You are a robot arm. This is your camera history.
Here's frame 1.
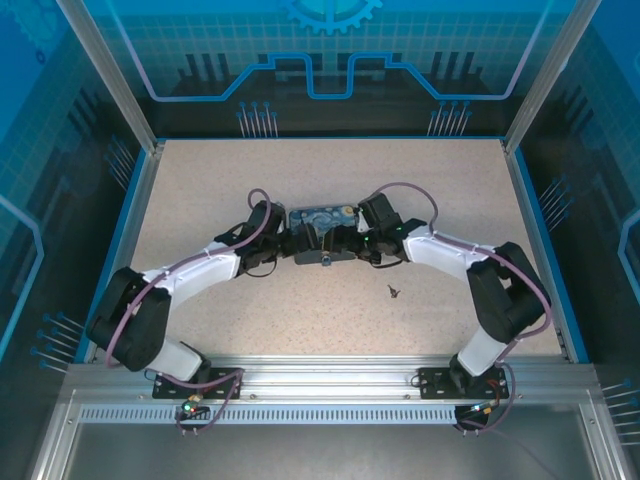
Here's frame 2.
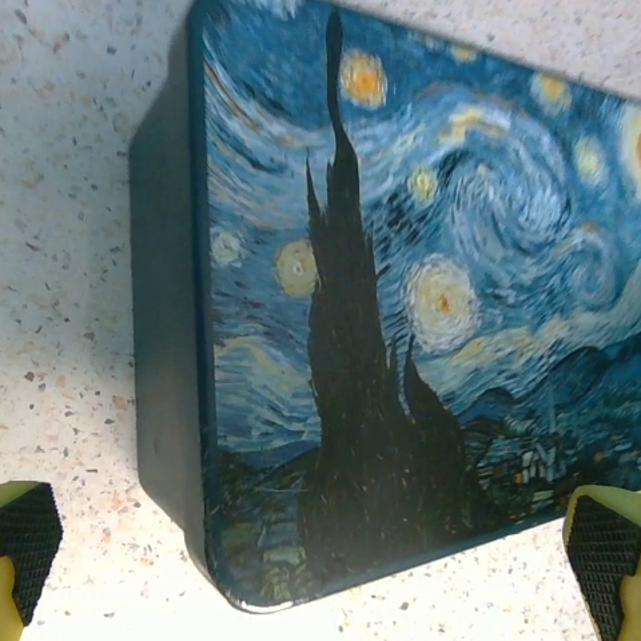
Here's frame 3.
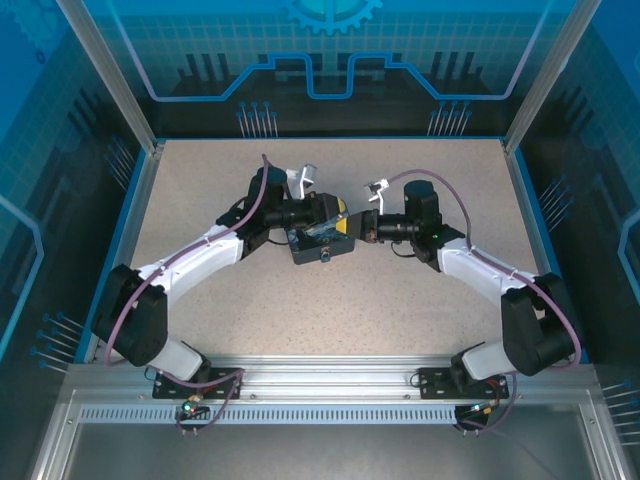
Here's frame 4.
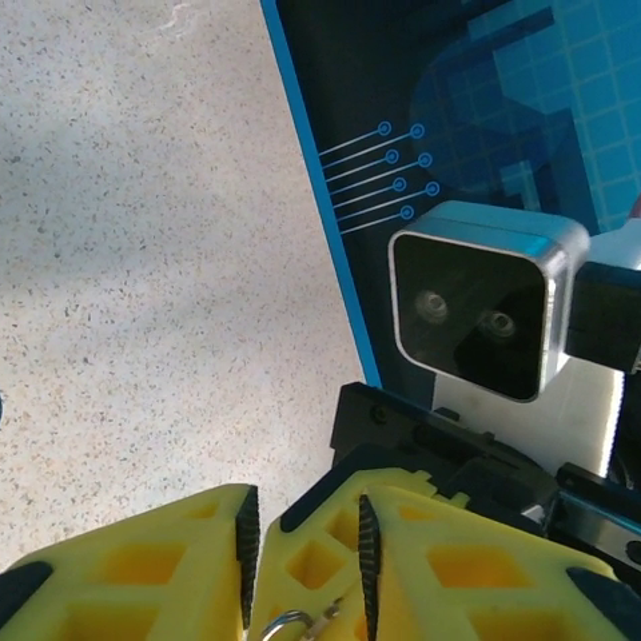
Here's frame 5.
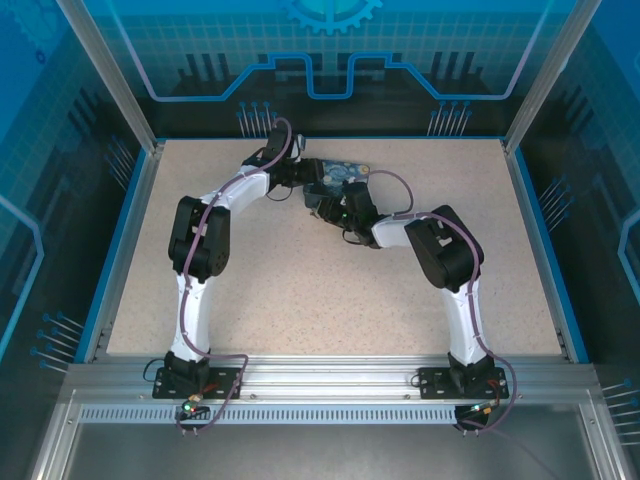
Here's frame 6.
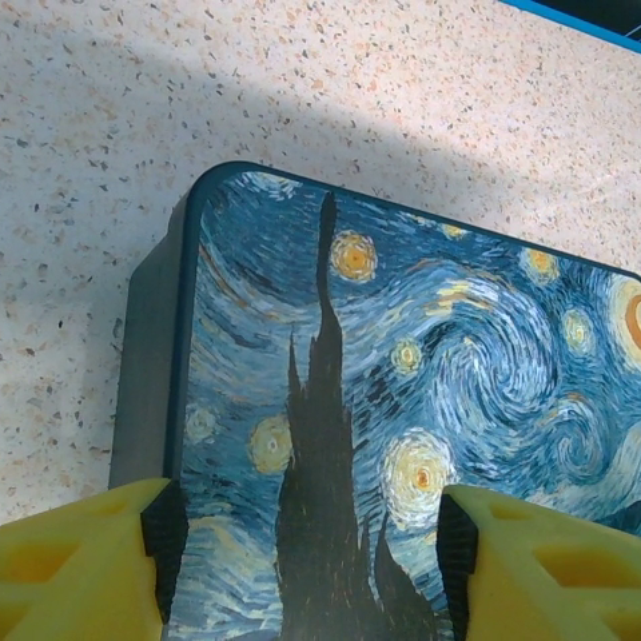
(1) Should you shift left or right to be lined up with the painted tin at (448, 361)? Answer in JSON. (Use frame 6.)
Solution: {"value": "right"}
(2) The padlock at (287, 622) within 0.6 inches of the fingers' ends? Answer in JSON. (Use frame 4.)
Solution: {"value": false}
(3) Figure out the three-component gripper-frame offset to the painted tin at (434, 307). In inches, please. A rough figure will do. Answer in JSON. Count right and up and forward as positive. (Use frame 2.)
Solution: {"right_in": 1, "up_in": 1, "forward_in": 2}
